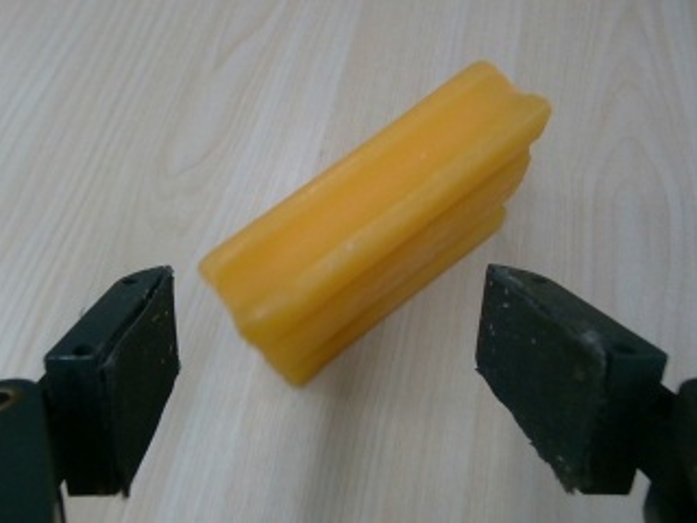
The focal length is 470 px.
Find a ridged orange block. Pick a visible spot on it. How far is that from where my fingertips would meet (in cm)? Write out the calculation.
Where the fingertips would meet: at (330, 293), depth ~ 11.4 cm
Ridged orange block: at (345, 249), depth ~ 12.3 cm
Forward = object depth - fingertip depth = 12.3 - 11.4 = 0.9 cm
Right of the fingertips ~ 0.5 cm
Down from the fingertips ~ -1.1 cm
Distance = sqrt(forward**2 + right**2 + down**2) = sqrt(0.9**2 + 0.5**2 + (-1.1)**2) = 1.5 cm
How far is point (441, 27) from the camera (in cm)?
24.2
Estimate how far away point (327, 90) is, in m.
0.238
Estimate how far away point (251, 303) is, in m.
0.121
